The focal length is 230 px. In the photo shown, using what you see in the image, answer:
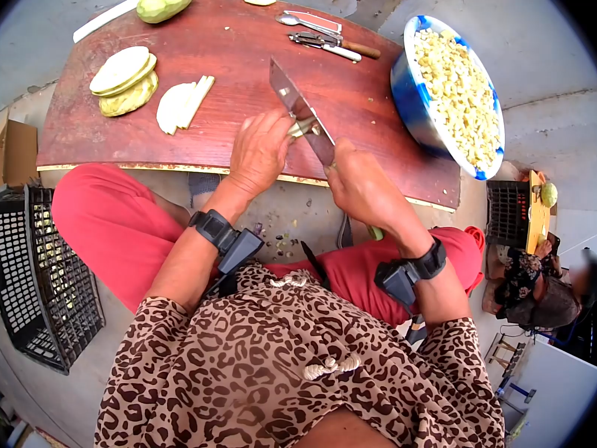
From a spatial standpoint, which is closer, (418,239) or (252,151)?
(418,239)

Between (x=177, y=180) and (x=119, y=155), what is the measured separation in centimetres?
29.1

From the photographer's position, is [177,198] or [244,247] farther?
[177,198]

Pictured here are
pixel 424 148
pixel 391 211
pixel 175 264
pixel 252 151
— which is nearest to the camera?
pixel 391 211

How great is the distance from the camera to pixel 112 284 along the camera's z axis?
0.742ft

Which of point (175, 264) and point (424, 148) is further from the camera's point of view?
point (424, 148)

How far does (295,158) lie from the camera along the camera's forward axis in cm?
43.4

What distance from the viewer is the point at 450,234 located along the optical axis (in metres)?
0.314

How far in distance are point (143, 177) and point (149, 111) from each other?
0.313 meters

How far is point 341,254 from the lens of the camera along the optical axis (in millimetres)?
428

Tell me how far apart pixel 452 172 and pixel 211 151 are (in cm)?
55.9

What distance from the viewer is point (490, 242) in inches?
38.32

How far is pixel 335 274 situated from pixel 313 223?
0.292 m

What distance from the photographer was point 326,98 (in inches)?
14.45

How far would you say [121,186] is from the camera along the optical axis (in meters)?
0.232

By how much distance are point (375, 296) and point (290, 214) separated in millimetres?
370

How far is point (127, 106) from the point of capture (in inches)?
10.00

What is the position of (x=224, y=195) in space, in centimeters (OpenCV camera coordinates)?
(-10.0, -3.9, 29.7)

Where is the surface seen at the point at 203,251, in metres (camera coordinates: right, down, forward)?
(-0.123, 0.036, 0.278)

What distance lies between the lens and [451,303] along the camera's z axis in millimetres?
242

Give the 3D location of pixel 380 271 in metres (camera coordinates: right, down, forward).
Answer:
(0.098, 0.056, 0.255)

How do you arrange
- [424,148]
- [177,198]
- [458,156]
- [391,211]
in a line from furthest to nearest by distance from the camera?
[177,198] > [424,148] > [458,156] > [391,211]

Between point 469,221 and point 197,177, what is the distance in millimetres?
1171
